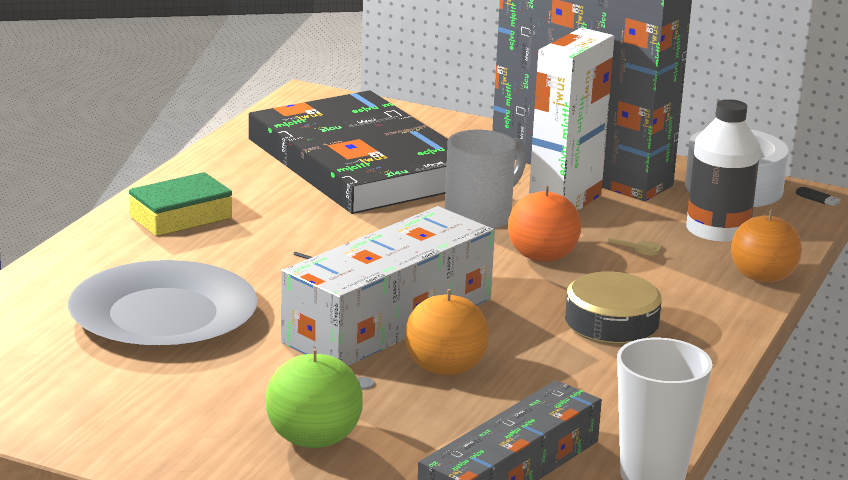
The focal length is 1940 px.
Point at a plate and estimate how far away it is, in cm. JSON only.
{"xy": [162, 302], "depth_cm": 176.1}
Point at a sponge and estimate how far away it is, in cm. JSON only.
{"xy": [180, 203], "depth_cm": 189.7}
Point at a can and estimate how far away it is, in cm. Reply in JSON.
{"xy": [613, 307], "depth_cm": 171.7}
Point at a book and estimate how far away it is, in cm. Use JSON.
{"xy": [355, 149], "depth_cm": 203.5}
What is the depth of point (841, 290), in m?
2.355
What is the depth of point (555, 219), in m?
1.841
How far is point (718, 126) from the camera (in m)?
1.907
